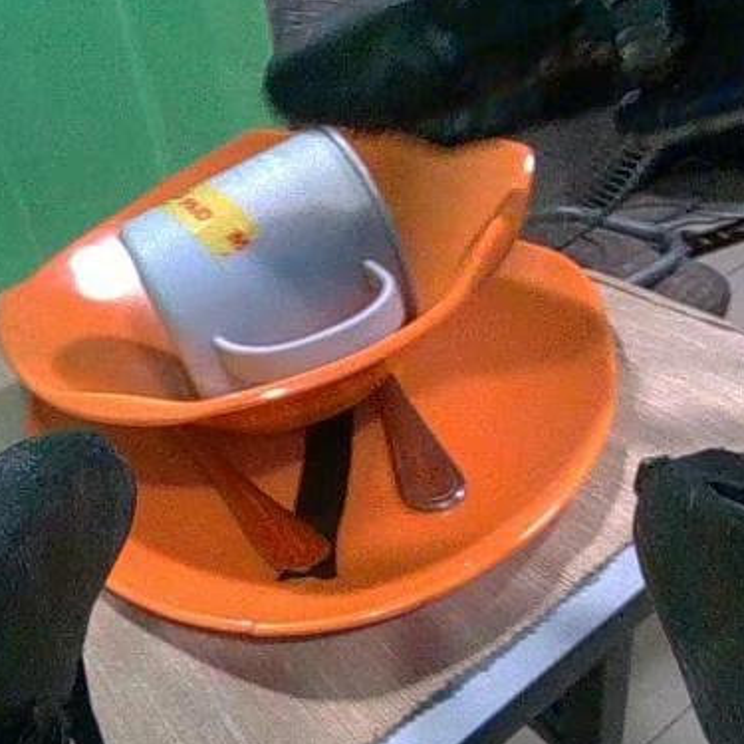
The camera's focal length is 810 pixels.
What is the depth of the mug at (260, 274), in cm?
24.3
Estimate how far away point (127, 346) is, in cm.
29.5
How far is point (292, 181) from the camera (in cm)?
25.0
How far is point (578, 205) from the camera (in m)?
0.847
